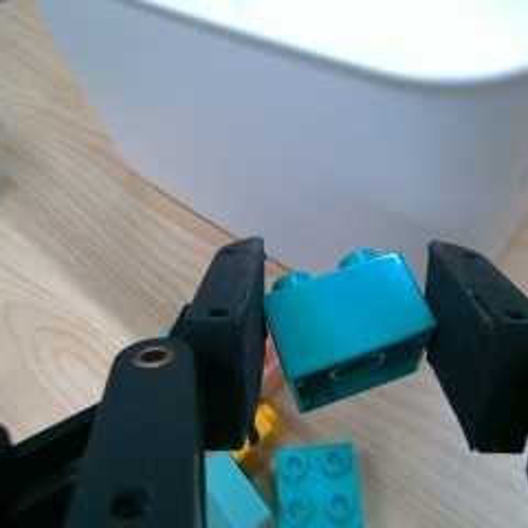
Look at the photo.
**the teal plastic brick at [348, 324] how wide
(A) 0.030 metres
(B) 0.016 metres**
(A) 0.030 metres

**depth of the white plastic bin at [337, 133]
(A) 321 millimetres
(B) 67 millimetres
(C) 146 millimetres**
(C) 146 millimetres

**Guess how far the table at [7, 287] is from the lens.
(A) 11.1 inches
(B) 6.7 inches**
(A) 11.1 inches

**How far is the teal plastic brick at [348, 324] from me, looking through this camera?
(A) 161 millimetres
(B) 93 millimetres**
(B) 93 millimetres

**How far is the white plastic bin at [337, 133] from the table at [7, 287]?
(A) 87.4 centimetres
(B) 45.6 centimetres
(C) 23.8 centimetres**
(C) 23.8 centimetres

